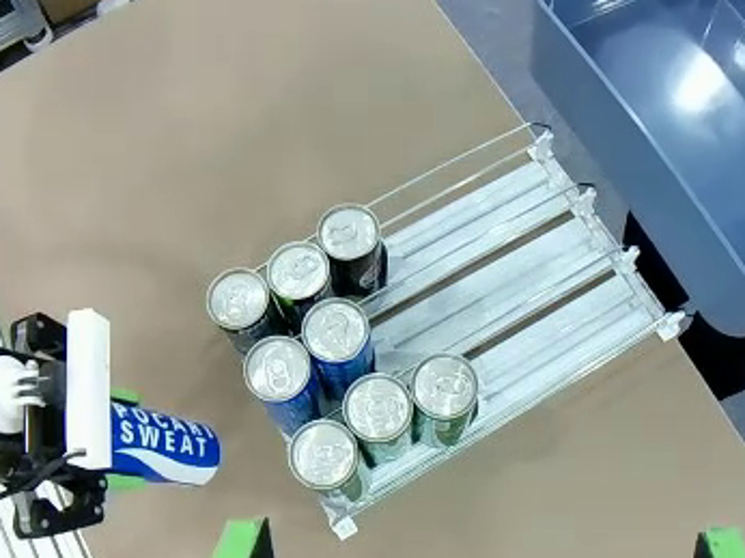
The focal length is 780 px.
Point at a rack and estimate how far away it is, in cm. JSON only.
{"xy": [511, 276], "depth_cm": 75.5}
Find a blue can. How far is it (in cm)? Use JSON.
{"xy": [278, 367], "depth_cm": 57.3}
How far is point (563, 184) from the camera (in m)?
0.789
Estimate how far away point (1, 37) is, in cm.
168.3
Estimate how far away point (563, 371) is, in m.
0.729
